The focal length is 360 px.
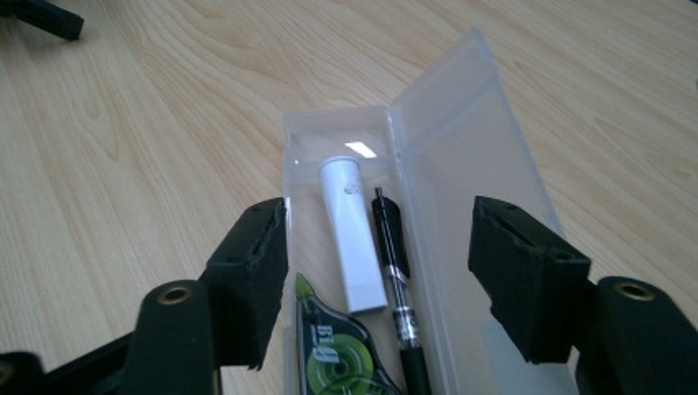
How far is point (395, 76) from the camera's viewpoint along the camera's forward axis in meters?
0.28

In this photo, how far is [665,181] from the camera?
0.762 feet

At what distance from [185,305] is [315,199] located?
0.550ft

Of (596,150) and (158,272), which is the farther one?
(596,150)

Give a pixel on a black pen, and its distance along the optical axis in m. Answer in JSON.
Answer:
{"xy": [395, 278], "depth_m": 0.193}

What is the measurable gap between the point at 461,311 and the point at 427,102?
12.6 centimetres

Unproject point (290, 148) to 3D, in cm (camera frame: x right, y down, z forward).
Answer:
(-4.0, -3.3, 24.8)

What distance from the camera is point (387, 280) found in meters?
0.20

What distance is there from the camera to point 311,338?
17.4cm

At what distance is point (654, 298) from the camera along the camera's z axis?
2.45 inches

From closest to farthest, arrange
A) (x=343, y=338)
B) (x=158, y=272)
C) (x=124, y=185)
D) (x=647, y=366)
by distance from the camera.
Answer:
(x=647, y=366), (x=343, y=338), (x=158, y=272), (x=124, y=185)

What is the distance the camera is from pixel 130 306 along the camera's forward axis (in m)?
0.20

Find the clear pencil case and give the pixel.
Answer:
(453,163)

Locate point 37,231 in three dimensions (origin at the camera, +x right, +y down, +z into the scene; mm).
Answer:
(-194, 21, 221)

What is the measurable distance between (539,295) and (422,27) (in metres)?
0.30

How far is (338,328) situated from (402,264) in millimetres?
49

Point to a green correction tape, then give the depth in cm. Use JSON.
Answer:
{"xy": [333, 359], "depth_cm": 16.8}

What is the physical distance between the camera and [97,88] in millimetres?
283

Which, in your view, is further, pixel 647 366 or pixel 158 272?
pixel 158 272

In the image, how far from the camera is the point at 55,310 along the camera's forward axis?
197mm
